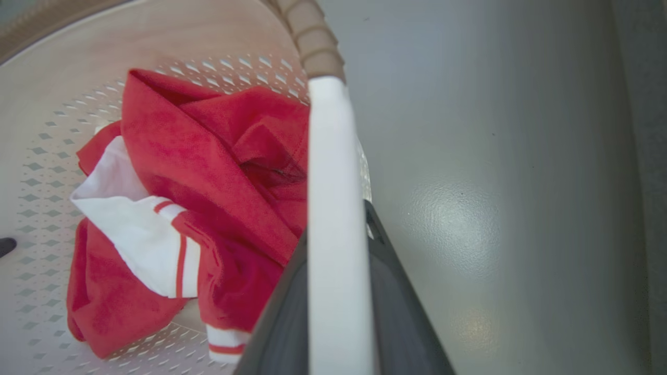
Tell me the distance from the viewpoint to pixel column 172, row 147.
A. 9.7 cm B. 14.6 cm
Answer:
B. 14.6 cm
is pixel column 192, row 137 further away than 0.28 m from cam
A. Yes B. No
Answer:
B. No
